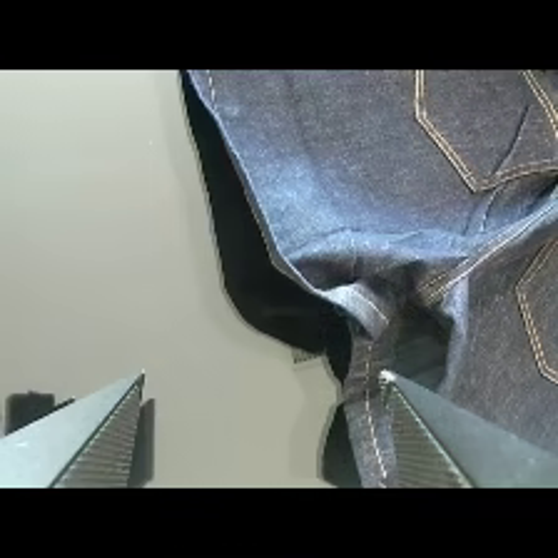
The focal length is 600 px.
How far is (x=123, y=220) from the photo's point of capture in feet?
1.12

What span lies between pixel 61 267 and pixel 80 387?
0.215ft

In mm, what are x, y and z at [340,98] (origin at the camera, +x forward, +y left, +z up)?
(387, -52, 123)

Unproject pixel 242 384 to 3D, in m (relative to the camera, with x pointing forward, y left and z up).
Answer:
(0.346, 0.010, -0.056)

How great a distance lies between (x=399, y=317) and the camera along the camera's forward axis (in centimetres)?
35.2

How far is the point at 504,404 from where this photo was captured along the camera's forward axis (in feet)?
1.26

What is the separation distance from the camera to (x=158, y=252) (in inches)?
13.52

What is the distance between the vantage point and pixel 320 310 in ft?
1.21

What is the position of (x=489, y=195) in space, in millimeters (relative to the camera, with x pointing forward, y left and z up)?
(408, -157, 64)

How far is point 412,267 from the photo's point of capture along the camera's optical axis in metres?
0.33

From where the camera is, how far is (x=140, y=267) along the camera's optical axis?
0.34m

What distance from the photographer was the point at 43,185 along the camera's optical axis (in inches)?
13.02

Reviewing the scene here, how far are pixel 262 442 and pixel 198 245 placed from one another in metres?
0.12

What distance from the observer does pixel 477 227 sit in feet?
1.29

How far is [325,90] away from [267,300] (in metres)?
0.14

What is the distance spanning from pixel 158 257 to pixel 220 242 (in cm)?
3.8

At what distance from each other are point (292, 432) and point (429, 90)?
0.817ft

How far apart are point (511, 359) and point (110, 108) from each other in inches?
11.73
